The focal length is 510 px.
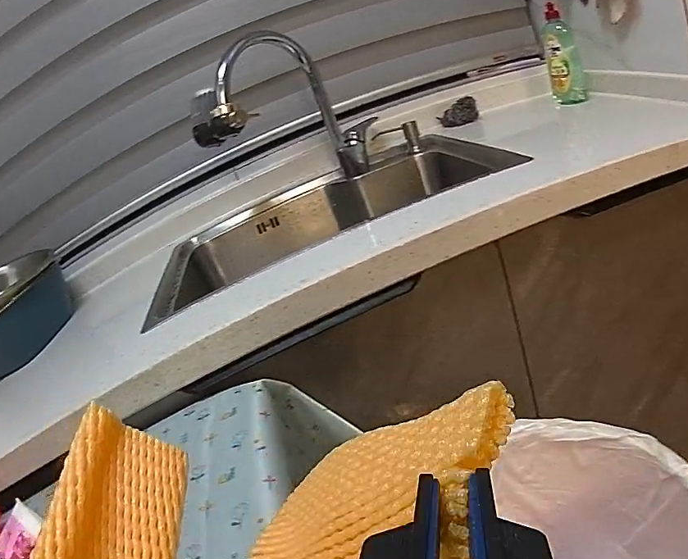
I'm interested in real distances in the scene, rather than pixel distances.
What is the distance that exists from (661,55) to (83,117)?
1.157 m

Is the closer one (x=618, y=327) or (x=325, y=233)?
(x=618, y=327)

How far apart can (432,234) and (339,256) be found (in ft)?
0.355

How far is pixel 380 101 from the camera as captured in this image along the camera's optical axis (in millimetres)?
1106

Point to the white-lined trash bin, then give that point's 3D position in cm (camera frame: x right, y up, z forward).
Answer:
(687, 511), at (21.8, -14.6, 24.7)

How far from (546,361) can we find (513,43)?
845 mm

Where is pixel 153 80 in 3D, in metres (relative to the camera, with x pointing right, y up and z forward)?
(-0.422, 0.433, 0.987)

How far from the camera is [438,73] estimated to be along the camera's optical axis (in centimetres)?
111.2

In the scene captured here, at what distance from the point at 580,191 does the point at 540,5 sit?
0.754 meters

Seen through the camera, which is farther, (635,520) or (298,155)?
(298,155)

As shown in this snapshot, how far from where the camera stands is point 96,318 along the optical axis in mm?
827

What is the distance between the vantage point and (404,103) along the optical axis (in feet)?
3.503

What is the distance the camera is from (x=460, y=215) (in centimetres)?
55.4

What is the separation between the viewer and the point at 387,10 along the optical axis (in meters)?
1.033

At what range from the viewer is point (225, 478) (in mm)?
415

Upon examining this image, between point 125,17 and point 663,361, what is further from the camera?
point 125,17

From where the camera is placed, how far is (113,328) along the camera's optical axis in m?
0.722

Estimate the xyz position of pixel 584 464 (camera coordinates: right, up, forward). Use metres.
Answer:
(0.181, -0.139, 0.337)
